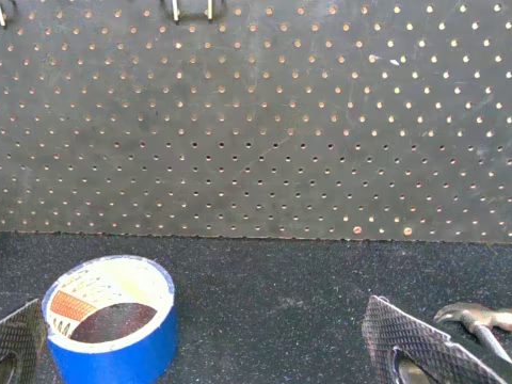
left-right and up-down from the tool axis to the tape near x=112, y=316:
left 8.0 cm; down 15.3 cm
